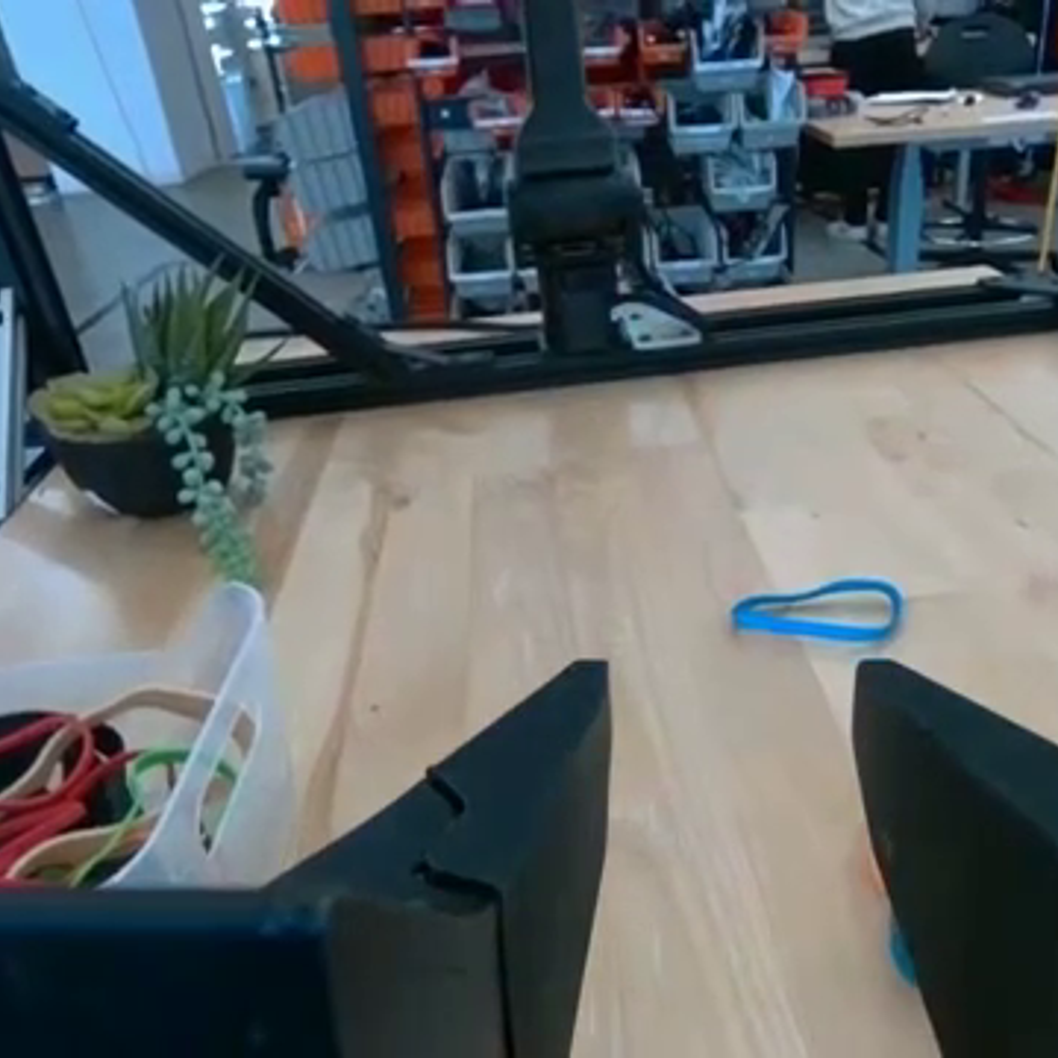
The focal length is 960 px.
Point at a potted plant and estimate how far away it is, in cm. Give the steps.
Pixel: (157, 436)
Opposite edges: (128, 512), (245, 314)
Span in the image = sqrt((245 - 128)^2 + (512 - 314)^2) = 230 px
Real span: about 12.7 cm
Depth = focal length * real span / span in the image = 960 * 12.7 / 230 = 53.0 cm
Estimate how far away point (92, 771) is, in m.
0.30
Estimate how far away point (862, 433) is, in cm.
56.6
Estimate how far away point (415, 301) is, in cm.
246.8
